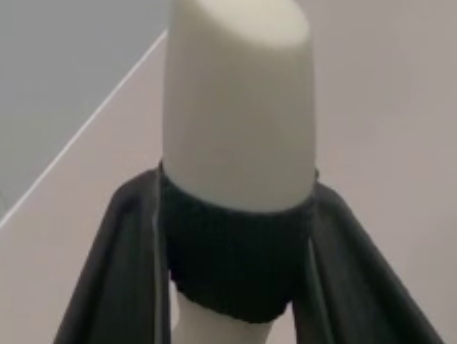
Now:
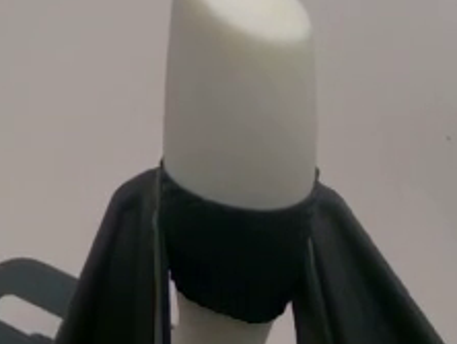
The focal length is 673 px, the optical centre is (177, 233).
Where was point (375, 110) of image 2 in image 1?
[414, 263]
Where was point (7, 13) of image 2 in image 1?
[89, 203]
